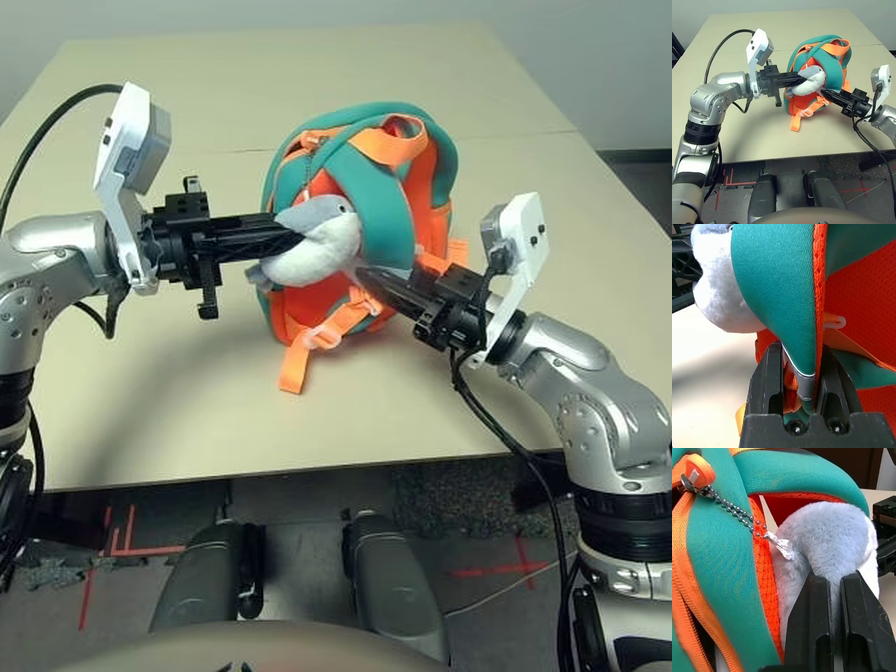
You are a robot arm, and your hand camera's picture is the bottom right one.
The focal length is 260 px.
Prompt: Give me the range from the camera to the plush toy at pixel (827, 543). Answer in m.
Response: About 0.12 m from the camera.

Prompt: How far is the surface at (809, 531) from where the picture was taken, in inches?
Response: The camera is 5 in from the surface at (809, 531).

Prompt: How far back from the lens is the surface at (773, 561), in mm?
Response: I'd estimate 135 mm.

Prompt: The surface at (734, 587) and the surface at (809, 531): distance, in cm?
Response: About 5 cm, straight-line.

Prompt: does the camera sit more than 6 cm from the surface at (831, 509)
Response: Yes.

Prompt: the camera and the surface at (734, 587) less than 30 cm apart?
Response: Yes.

